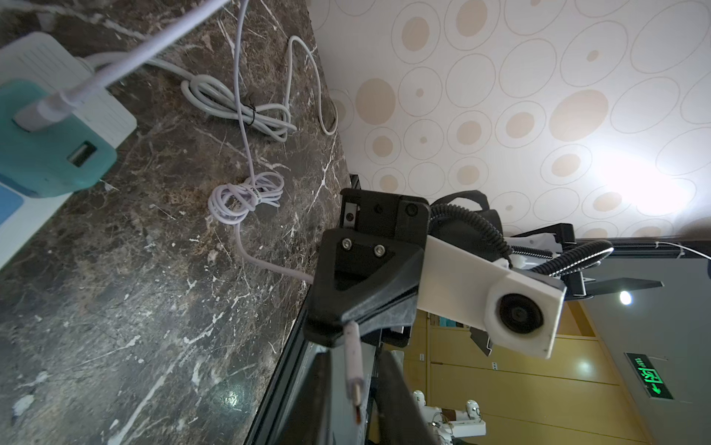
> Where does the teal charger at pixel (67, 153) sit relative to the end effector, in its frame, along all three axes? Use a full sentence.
The gripper-frame move from the fingertips to the teal charger at pixel (67, 153) is 5.0 inches left, 2.5 inches up and 2.0 inches forward.
